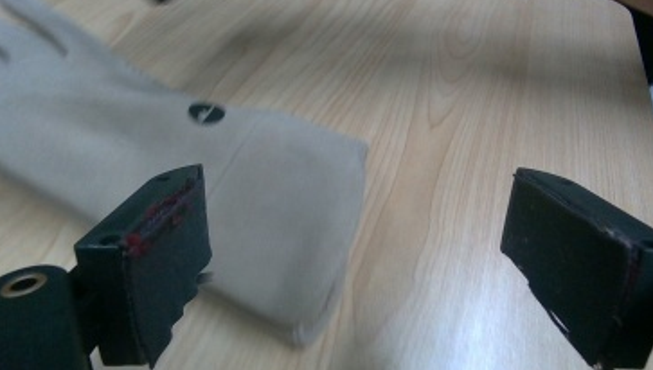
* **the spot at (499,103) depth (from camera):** 0.24 metres
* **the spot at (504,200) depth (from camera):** 0.19 metres
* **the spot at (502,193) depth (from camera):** 0.19 metres
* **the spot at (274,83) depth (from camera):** 0.23 metres
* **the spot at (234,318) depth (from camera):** 0.15 metres
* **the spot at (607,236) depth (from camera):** 0.07 metres
